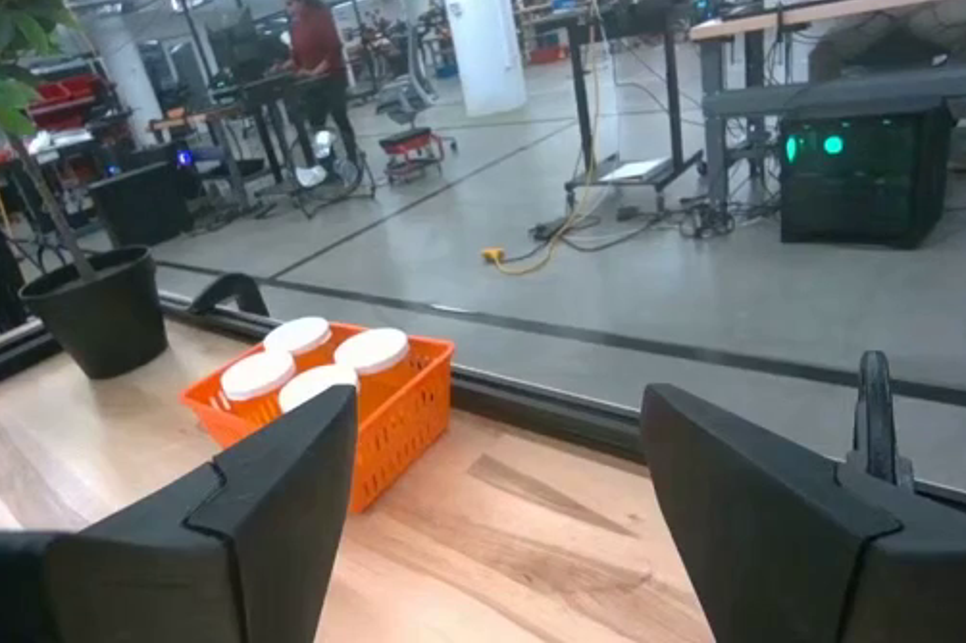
* **wrist-cam end effector alignment to the basket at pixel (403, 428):** 32 millimetres to the left; 136 millimetres down.
* **required lateral move for the white cap at pixel (312, 376):** Left.
* **tool tip to the white cap at pixel (312, 376) along axis:** 228 millimetres.
